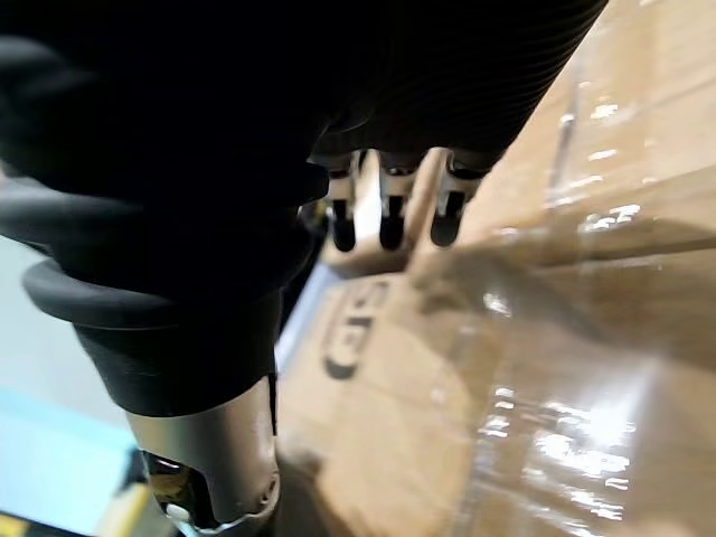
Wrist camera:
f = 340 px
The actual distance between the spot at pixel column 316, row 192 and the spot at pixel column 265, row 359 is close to 4 cm.
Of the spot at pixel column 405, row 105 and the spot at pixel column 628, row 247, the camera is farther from the spot at pixel column 628, row 247.
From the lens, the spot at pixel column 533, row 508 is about 9 cm away.
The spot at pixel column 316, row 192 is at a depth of 7 cm.
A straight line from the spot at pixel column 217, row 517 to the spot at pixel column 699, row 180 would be 17 cm long.
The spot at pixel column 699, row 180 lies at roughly 10 cm from the camera.
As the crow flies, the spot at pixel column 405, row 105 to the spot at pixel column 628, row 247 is 9 cm.
